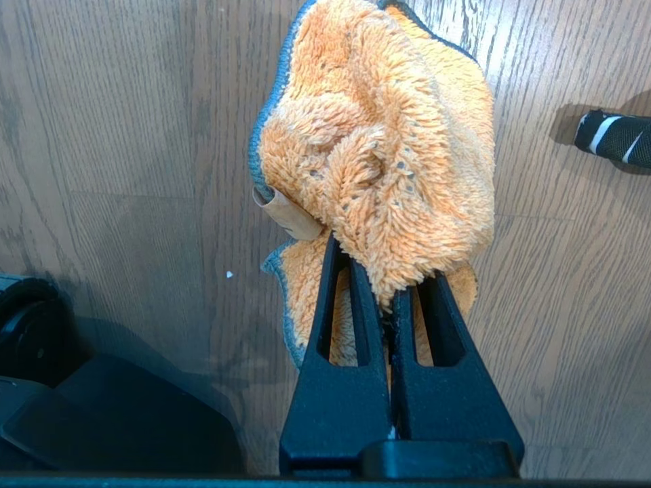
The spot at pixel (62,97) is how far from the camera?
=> about 403 mm
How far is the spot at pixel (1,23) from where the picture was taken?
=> about 381 mm
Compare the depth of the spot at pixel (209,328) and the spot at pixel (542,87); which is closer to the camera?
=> the spot at pixel (542,87)
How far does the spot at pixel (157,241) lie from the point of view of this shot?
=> about 456 mm
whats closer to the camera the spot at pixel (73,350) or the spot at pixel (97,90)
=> the spot at pixel (97,90)
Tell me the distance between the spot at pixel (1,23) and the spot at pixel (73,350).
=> about 338 mm
